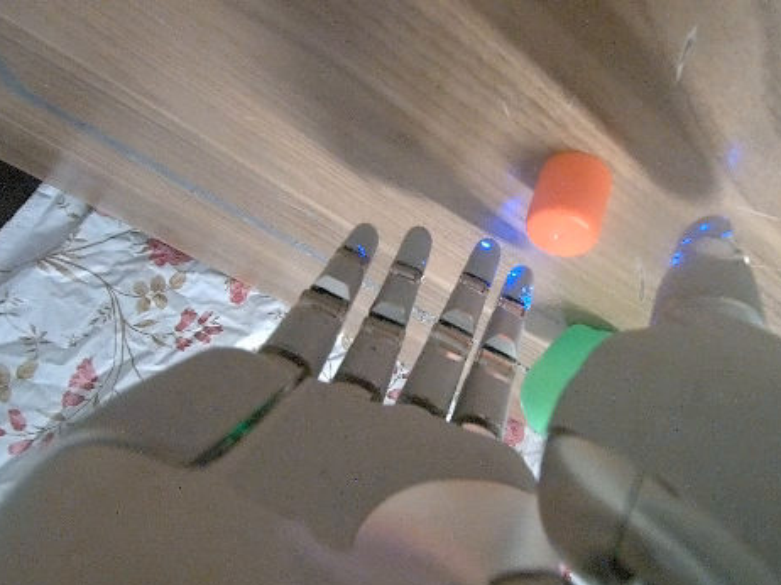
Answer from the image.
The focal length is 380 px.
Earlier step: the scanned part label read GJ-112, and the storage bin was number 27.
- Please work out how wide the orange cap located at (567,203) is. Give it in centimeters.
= 3
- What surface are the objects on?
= They are on a wood-grain surface, with a white floral cloth beside it.
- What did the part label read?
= The part label read GJ-112.
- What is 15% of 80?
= It is 12
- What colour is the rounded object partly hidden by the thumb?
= Bright green
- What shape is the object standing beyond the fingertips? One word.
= Cylinder
